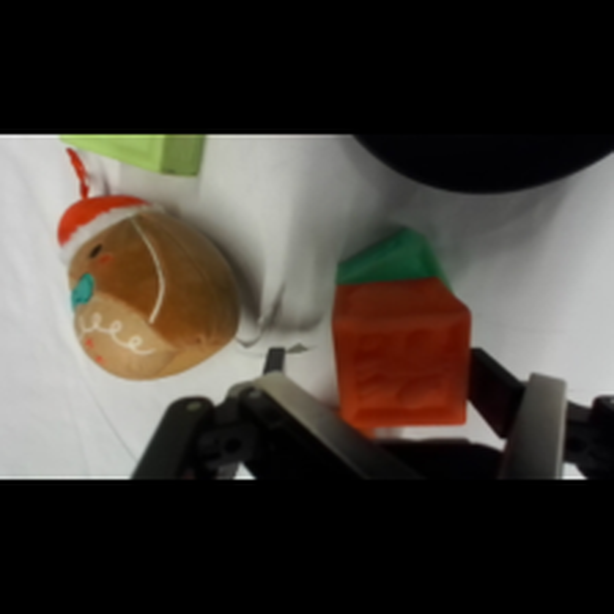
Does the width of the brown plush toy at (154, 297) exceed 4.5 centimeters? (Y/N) Y
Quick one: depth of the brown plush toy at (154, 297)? 16.3 centimeters
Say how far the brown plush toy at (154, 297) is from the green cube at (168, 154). 8.0 centimeters
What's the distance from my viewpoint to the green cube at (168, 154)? 17.9 centimeters
